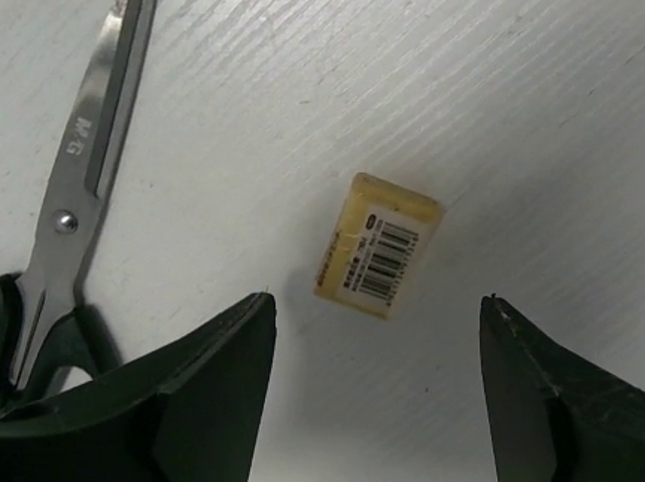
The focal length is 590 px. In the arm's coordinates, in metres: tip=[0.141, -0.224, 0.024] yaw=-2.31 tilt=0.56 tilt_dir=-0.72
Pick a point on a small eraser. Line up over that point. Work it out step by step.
Small eraser: at (388, 222)
Going straight down, the gripper lands at: (374, 306)
Offset right in the picture ≈ 0.003 m
Offset up in the picture ≈ 0.023 m
Picture right, in the arm's axes = (cos(yaw), sin(yaw)) = (cos(-2.31), sin(-2.31)) = (-0.674, -0.739)
Picture up, in the arm's axes = (-sin(yaw), cos(yaw)) = (0.739, -0.674)
Move = offset right × picture right + offset up × picture up = 0.003 × (-0.674, -0.739) + 0.023 × (0.739, -0.674) = (0.015, -0.018) m
Target = tip + move = (0.141, -0.224) + (0.015, -0.018) = (0.156, -0.242) m
Distance to move = √(0.015² + (-0.018)²) = 0.023 m
Lined up before the move (within 0.02 m)? 0.023 ≥ 0.02, so no
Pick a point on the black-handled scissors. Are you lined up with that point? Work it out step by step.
Black-handled scissors: at (30, 316)
Going straight down, the gripper lands at: (374, 306)
Offset right in the picture ≈ -0.101 m
Offset up in the picture ≈ -0.009 m
Picture right, in the arm's axes = (cos(yaw), sin(yaw)) = (cos(-2.31), sin(-2.31)) = (-0.674, -0.739)
Picture up, in the arm's axes = (-sin(yaw), cos(yaw)) = (0.739, -0.674)
Move = offset right × picture right + offset up × picture up = -0.101 × (-0.674, -0.739) + (-0.009) × (0.739, -0.674) = (0.061, 0.081) m
Target = tip + move = (0.141, -0.224) + (0.061, 0.081) = (0.202, -0.143) m
Distance to move = √(0.061² + 0.081²) = 0.101 m
Lined up (within 0.02 m)? 0.101 ≥ 0.02, so no
